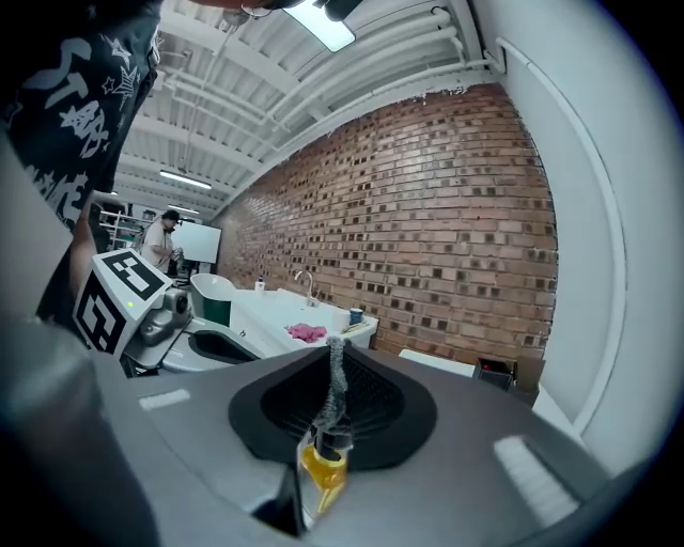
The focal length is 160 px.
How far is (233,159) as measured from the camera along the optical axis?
6.844 ft

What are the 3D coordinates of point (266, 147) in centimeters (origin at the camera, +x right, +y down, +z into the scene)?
(-114.5, -190.7, 208.5)

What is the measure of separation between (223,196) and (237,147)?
1.99 metres

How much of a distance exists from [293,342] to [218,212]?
549.1cm

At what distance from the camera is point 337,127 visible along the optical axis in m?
1.25

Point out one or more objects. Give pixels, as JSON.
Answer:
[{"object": "small yellow bottle", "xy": [325, 469]}]

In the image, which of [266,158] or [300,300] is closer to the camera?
[300,300]

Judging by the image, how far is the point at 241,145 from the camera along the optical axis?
199.7 cm

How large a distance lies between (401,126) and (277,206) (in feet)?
4.70

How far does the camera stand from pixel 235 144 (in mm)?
1953

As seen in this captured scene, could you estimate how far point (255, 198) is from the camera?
2197 mm

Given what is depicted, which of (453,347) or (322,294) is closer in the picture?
(453,347)

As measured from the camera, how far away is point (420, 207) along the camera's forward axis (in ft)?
2.51

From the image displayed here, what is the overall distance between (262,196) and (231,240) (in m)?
1.32

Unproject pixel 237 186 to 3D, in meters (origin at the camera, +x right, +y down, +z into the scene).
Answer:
(-2.303, -1.862, 3.095)

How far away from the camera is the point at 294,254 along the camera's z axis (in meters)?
1.38

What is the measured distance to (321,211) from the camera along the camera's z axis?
48.30 inches

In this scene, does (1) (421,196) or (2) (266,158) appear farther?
(2) (266,158)
